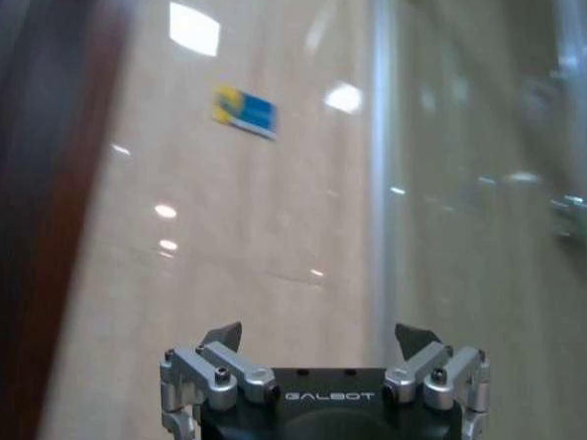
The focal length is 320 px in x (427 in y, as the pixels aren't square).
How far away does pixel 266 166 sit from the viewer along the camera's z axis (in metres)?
0.645

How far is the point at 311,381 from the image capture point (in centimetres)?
12.9

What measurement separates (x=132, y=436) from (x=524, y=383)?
82.4cm

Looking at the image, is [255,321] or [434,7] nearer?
[255,321]

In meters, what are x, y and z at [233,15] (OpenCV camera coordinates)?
(-0.128, -0.329, 0.697)

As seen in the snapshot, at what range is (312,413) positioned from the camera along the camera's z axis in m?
0.110

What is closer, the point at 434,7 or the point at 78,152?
the point at 78,152

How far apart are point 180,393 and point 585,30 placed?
53.70 inches

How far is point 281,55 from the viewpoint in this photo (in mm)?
721

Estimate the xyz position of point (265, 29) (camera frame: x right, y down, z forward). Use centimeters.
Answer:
(-6.2, -31.7, 71.9)

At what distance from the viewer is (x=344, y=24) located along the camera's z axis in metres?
0.819

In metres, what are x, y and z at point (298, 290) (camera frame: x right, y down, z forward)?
(0.011, 0.100, 0.612)

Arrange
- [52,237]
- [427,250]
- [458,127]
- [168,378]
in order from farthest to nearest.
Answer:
1. [458,127]
2. [427,250]
3. [52,237]
4. [168,378]

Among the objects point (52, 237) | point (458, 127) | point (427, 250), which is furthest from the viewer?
point (458, 127)

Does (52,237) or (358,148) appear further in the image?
(358,148)

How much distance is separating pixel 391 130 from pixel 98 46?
23.30 inches

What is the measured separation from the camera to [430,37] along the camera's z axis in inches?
35.62

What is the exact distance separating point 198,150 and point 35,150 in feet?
0.813

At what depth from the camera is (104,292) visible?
49.6 centimetres

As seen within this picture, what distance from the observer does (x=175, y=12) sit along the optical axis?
64.6 cm

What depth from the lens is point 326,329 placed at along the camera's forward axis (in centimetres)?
61.4

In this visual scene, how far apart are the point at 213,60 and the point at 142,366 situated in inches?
17.45

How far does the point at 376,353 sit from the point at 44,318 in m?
0.541
